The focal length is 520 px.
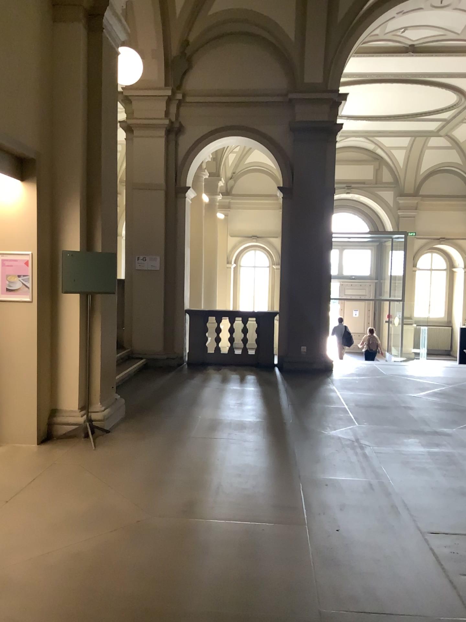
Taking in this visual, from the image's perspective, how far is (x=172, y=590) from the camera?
2570 millimetres

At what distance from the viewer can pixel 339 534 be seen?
3195mm

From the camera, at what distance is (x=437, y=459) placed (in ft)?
15.0

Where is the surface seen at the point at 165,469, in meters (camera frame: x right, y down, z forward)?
(-0.55, 1.34, 4.22)

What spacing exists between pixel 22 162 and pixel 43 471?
267cm

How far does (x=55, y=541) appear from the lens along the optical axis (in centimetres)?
303

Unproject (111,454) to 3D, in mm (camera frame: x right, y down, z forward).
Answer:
(-1060, 1321, 4555)

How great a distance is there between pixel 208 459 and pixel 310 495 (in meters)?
1.05

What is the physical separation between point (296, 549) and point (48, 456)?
246cm

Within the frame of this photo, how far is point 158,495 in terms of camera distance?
12.1 feet

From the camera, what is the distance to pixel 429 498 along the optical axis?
3748 mm

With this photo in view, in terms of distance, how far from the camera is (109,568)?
2764mm

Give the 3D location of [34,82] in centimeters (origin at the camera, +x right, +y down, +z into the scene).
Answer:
(-181, -202, 473)

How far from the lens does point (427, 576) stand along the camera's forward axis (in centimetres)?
278

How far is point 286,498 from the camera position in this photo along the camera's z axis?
3711 millimetres
